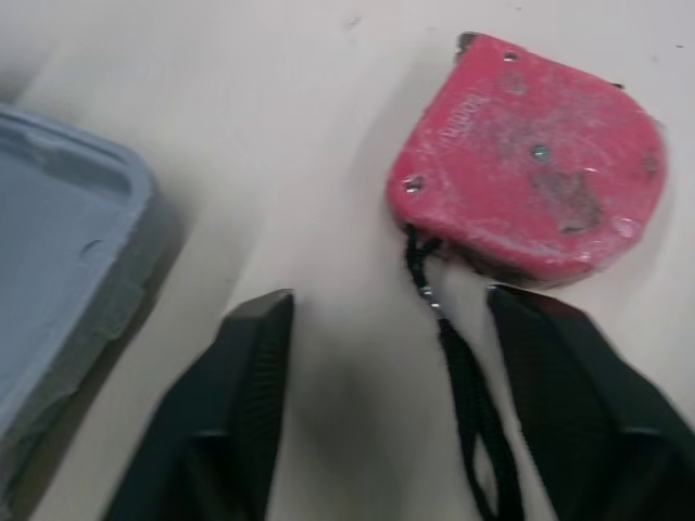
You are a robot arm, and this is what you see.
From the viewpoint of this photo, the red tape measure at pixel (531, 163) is 97 mm away.
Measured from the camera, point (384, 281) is 104 mm away.
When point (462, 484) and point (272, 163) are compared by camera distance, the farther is point (272, 163).
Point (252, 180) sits 117 mm from the camera.
